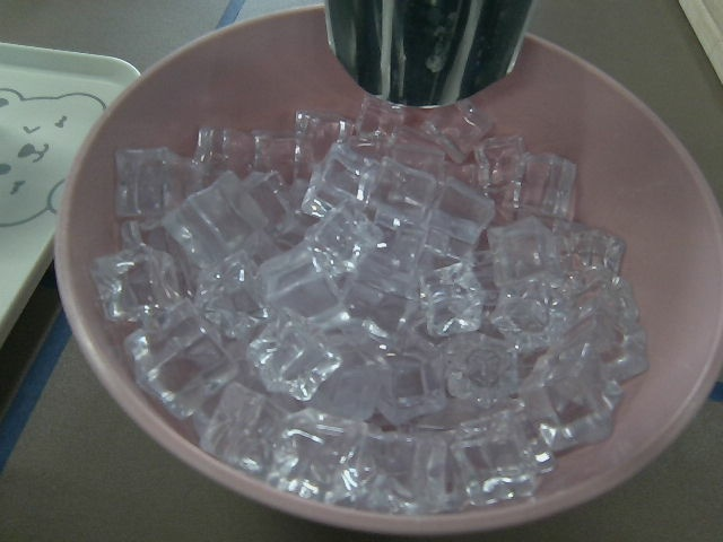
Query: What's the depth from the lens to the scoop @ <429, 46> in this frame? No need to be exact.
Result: approx. 18 centimeters
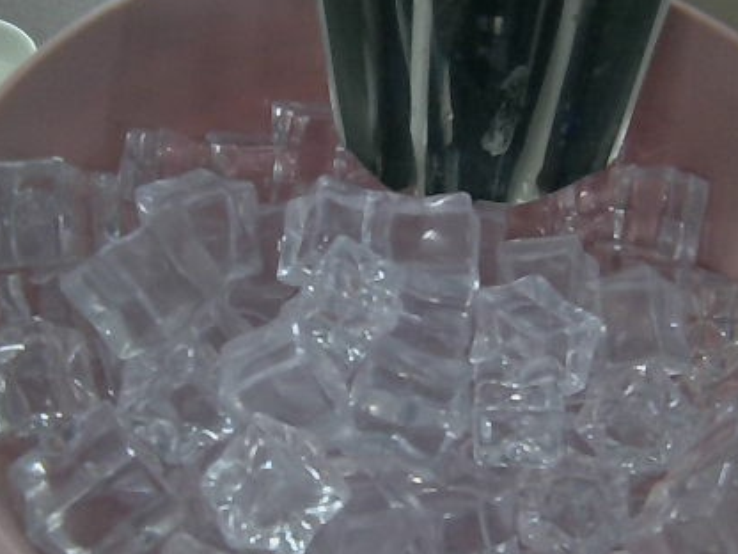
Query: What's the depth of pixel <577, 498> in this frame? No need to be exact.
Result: approx. 18 centimeters
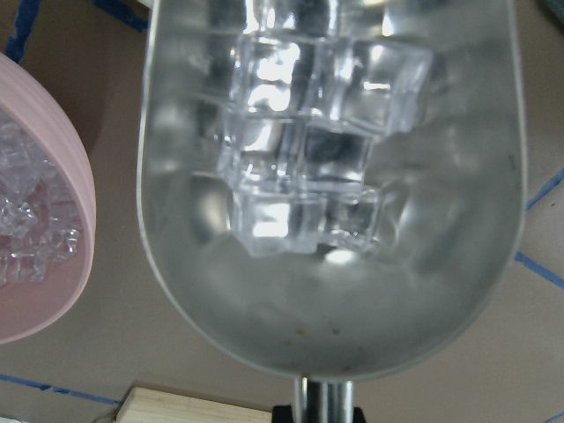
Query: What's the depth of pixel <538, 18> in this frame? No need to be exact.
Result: approx. 27 centimeters
